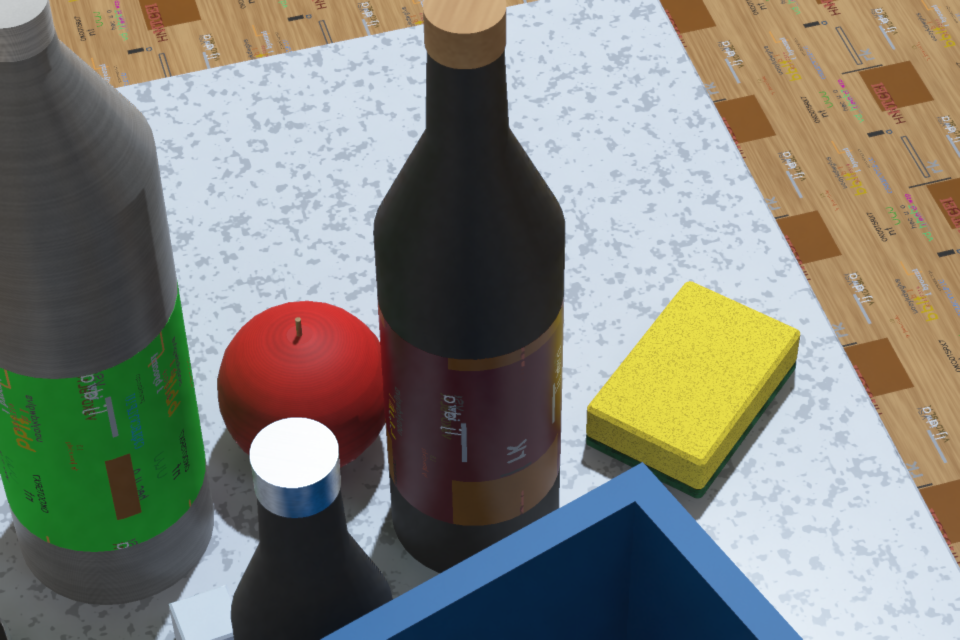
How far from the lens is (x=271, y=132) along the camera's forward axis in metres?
1.235

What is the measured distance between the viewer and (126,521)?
3.272 ft

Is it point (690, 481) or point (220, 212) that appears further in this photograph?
point (220, 212)

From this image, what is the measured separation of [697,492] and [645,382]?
0.056 meters

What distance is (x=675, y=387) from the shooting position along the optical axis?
1082mm

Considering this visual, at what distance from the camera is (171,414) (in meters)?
0.974

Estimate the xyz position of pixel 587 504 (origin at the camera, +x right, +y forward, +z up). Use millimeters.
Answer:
(39, 861, -67)

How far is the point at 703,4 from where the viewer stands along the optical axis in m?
2.202

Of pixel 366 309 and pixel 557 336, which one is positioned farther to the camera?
pixel 366 309

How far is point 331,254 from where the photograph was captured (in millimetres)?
1177

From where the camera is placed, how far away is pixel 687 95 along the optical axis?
4.100 feet

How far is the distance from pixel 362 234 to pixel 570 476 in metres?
0.184

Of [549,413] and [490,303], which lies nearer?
[490,303]

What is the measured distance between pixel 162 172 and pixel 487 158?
373mm

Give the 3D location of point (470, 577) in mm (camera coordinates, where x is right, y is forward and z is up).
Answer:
(-3, 840, -92)

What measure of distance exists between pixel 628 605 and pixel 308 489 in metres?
0.173

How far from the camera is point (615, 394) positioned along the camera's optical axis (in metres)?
1.080
